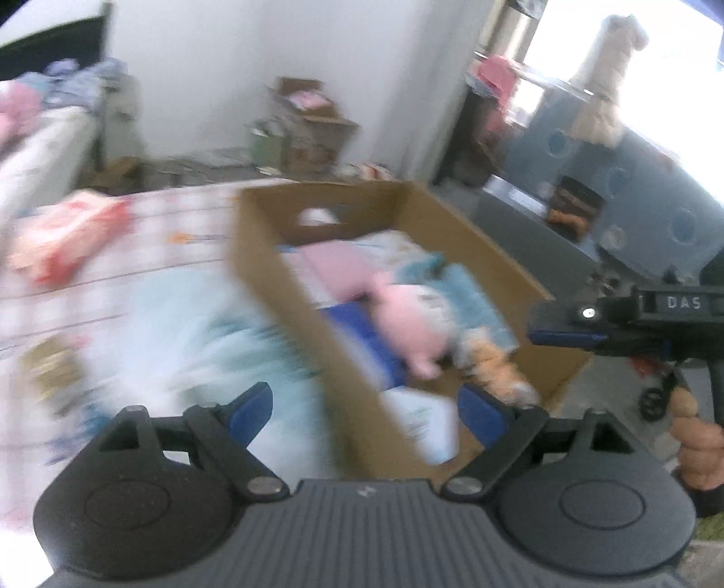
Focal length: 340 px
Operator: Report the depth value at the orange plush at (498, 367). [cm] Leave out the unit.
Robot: 38.0
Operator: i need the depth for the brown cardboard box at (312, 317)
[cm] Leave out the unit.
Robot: 26.3
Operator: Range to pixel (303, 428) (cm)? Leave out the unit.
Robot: 20.3
